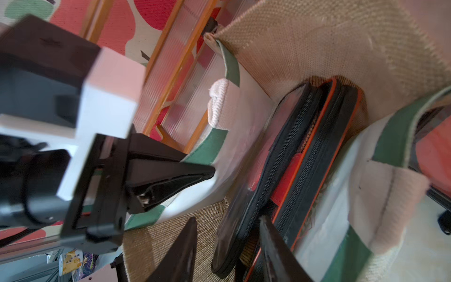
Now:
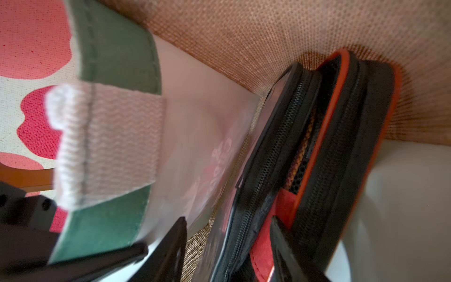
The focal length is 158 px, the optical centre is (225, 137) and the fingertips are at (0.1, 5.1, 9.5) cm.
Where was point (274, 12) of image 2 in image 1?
[294, 52]
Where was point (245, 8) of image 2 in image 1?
[280, 50]
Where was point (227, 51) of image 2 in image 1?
[264, 69]
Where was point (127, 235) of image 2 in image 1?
[212, 156]
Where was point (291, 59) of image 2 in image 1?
[301, 78]
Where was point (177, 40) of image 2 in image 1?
[243, 62]
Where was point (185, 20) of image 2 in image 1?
[251, 54]
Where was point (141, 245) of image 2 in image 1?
[213, 168]
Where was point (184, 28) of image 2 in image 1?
[249, 57]
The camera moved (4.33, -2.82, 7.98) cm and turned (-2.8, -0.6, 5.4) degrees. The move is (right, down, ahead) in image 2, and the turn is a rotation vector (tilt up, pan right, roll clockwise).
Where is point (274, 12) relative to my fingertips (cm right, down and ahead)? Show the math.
In image 1: (294, 52)
Lens distortion: small, but non-square pixels can throw off triangulation
Depth ~ 8.3 cm
Right of the camera ~ 2.5 cm
Down from the camera ~ -6.1 cm
Offset = (right, down, depth) - fingertips = (2.5, -6.1, 8.3) - (0.1, 5.1, 9.5) = (2.4, -11.2, -1.2) cm
Is that point where the fingertips would close? no
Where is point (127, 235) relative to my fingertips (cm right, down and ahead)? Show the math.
In image 1: (212, 156)
Lens distortion: small
Corrected for the turn = (212, 156) rotated by (2.8, 0.6, -5.4) degrees = (215, 149)
Shift in x = 215 - 127 = 88 px
Pixels from centre = 215 - 225 = -10 px
Depth = (focal length * move right - pixels from centre * move ahead) / shift = (158 * 4.33 - (-10) * 7.98) / 88 = (684.14 - (-79.8)) / 88 = 763.94 / 88 = 8.7 cm
Right of the camera ~ -5.4 cm
Down from the camera ~ 5.0 cm
Offset = (right, down, depth) - fingertips = (-5.4, 5.0, 8.7) - (0.1, 5.1, 9.5) = (-5.5, -0.1, -0.8) cm
Is that point where the fingertips would close? no
